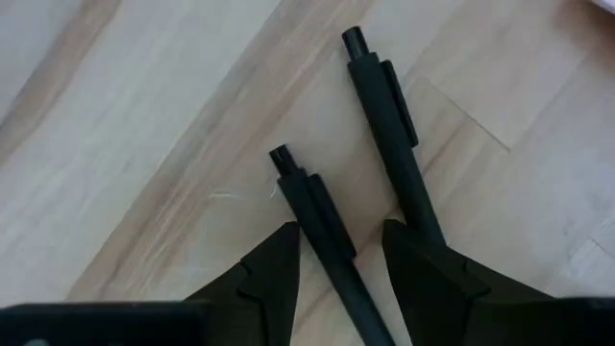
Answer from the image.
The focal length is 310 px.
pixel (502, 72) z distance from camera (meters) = 0.100
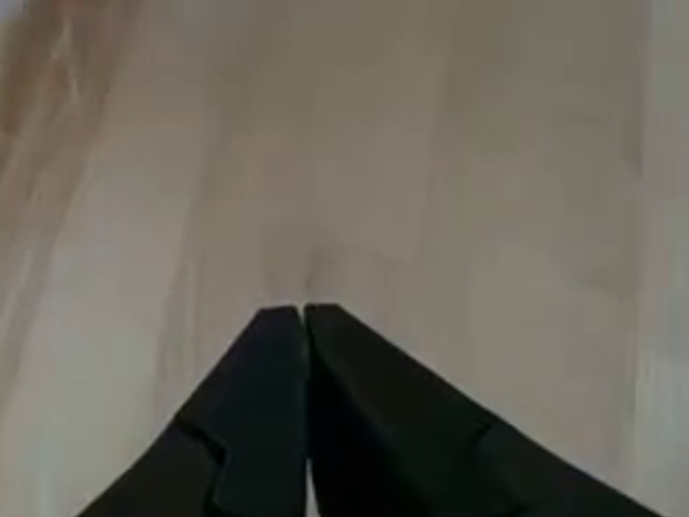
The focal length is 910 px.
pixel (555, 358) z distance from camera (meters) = 0.191
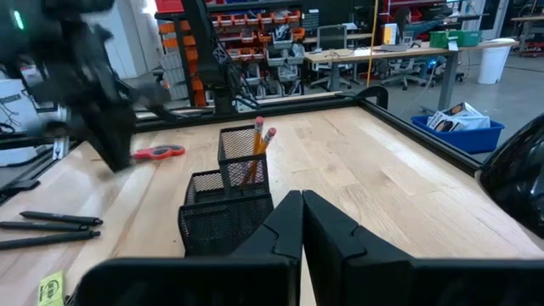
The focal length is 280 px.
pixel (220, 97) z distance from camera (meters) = 0.711
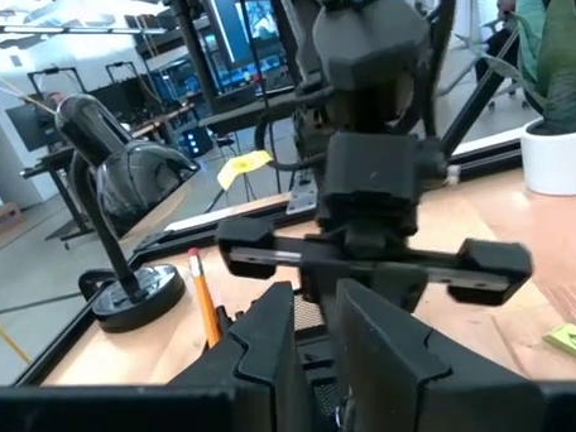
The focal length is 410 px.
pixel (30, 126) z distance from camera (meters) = 3.591
